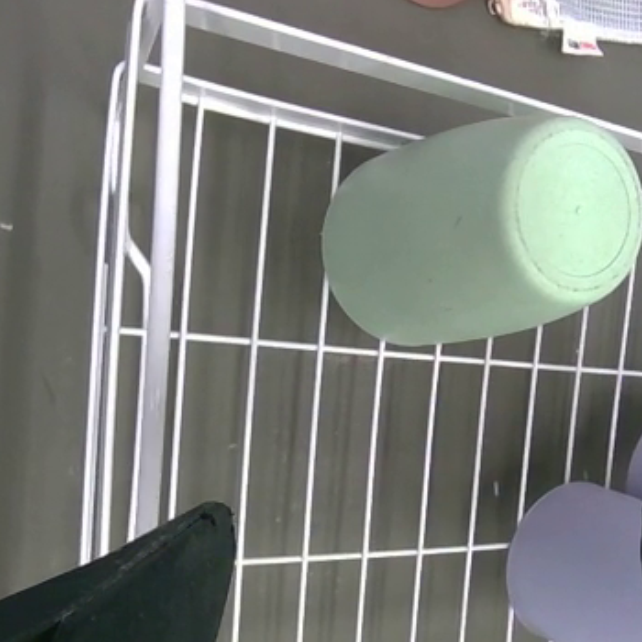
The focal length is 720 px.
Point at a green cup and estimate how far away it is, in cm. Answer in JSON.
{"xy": [487, 228], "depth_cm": 19.5}
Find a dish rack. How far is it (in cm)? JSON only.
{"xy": [376, 466], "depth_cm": 34.7}
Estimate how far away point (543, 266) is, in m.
0.197
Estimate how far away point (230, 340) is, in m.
0.293
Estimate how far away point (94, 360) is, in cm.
27.7
